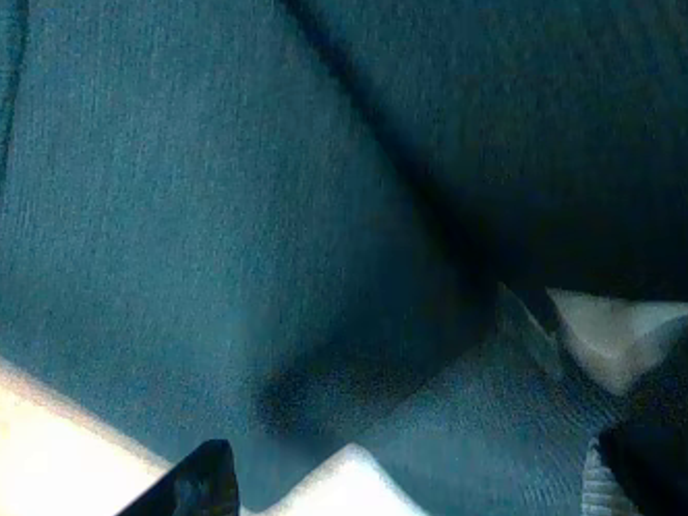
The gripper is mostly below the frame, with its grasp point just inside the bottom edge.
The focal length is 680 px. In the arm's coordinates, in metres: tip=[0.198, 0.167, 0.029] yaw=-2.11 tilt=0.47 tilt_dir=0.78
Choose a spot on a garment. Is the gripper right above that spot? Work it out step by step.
Garment: pixel (202, 115)
Where the gripper would land: (489, 383)
Gap right in the picture ≈ -0.063 m
Gap up in the picture ≈ 0.046 m
Picture right, in the arm's axes = (cos(yaw), sin(yaw)) = (cos(-2.11), sin(-2.11)) = (-0.513, -0.858)
Picture up, in the arm's axes = (-sin(yaw), cos(yaw)) = (0.858, -0.513)
Move = gap right × picture right + gap up × picture up = -0.063 × (-0.513, -0.858) + 0.046 × (0.858, -0.513) = (0.072, 0.030) m
Goal = tip + move = (0.198, 0.167) + (0.072, 0.030) = (0.270, 0.197) m
Length of the move = √(0.072² + 0.030²) = 0.078 m
Lined up (within 0.02 m)? 0.078 ≥ 0.02, so no
